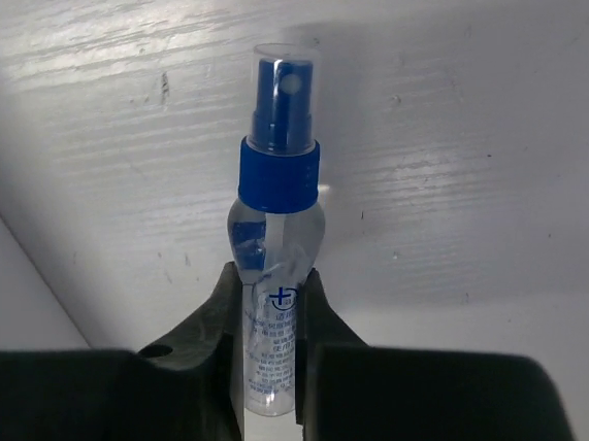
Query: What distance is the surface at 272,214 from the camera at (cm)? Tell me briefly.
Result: Somewhere near 11.7 cm.
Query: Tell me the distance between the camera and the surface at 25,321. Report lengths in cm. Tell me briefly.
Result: It's about 15.3 cm away.
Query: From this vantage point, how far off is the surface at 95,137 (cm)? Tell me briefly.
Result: Depth: 13.4 cm.
